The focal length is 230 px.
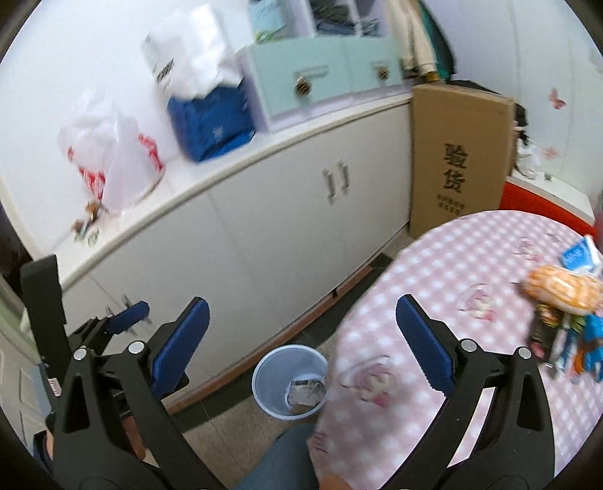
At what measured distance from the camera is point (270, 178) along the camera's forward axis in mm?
605

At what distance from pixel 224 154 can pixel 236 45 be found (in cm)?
59.8

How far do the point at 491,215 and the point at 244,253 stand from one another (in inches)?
24.11

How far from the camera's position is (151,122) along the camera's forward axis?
0.699 meters

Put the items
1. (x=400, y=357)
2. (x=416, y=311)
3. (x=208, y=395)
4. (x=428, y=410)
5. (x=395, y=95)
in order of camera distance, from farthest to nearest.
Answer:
(x=395, y=95), (x=208, y=395), (x=400, y=357), (x=428, y=410), (x=416, y=311)

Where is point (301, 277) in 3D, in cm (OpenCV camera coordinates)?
(-0.7, 16.9, 86.0)

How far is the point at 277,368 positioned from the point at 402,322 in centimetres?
75.7

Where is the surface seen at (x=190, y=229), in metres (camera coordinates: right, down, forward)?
(-0.276, -0.007, 0.523)

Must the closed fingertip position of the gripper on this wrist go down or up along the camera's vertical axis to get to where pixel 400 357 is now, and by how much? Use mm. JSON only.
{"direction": "down", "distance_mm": 89}

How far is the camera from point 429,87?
2.346ft

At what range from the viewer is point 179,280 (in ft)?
1.812

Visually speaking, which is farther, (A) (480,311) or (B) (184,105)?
(B) (184,105)

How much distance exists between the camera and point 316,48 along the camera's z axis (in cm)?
59.3

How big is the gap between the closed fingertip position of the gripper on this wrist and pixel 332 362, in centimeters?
13.2

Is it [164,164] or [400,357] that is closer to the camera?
[400,357]

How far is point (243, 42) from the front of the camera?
0.747m

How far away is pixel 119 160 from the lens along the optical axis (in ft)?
1.474

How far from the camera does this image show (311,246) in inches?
32.17

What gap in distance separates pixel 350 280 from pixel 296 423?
0.709m

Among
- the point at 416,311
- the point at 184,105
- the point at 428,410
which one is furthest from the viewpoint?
the point at 184,105

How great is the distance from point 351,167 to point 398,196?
1.385 ft

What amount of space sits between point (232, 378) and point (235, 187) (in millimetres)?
822

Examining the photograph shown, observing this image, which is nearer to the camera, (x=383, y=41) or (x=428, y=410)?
(x=428, y=410)

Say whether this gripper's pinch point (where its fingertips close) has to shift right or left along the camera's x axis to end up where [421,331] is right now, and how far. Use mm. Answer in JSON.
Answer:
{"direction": "right", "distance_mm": 48}

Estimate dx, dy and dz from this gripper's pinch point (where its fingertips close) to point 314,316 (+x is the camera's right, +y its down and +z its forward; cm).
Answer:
(5.2, 35.2, 89.2)

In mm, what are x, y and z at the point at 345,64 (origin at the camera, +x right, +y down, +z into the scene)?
(155, -616, 681)

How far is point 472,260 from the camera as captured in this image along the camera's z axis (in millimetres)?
253
